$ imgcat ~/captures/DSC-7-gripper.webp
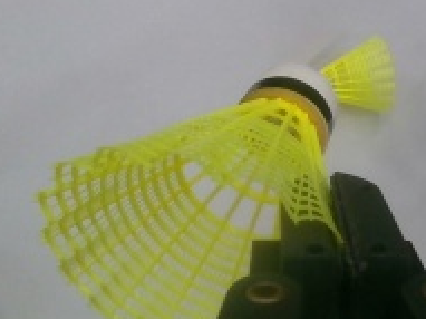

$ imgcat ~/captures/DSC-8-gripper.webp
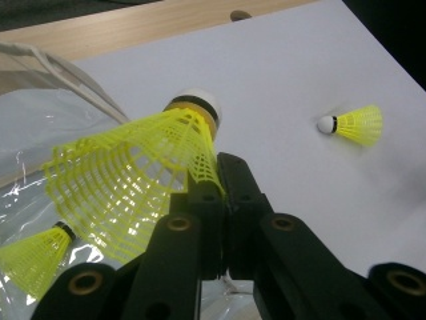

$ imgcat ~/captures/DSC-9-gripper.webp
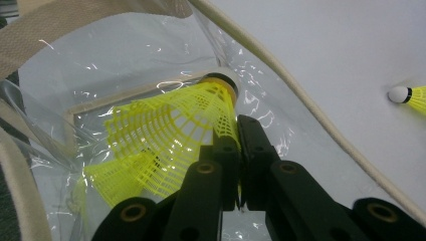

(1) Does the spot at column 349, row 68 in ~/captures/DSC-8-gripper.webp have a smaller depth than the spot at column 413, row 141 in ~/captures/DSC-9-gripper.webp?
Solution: No
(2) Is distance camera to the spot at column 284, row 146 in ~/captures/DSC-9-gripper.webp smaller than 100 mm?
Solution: No
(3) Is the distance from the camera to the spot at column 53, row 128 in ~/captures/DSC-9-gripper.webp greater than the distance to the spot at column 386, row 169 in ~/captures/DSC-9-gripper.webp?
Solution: No
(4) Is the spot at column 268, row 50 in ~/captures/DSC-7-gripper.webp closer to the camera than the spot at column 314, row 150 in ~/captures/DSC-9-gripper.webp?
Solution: No
